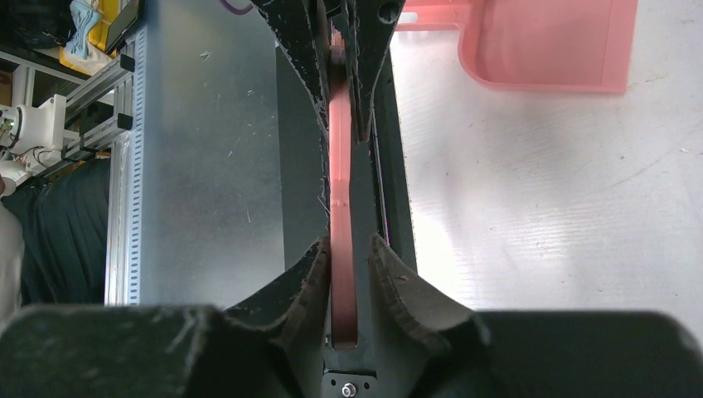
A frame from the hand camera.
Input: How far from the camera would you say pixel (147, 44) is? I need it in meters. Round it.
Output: 0.68 meters.
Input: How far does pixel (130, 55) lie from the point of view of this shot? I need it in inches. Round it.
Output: 28 inches.
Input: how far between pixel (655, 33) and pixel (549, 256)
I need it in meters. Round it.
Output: 0.18 meters.
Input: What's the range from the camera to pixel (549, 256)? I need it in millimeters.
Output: 281 millimeters.
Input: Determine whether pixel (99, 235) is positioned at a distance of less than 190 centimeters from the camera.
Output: Yep.
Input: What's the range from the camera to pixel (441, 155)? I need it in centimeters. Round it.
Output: 34 centimeters.
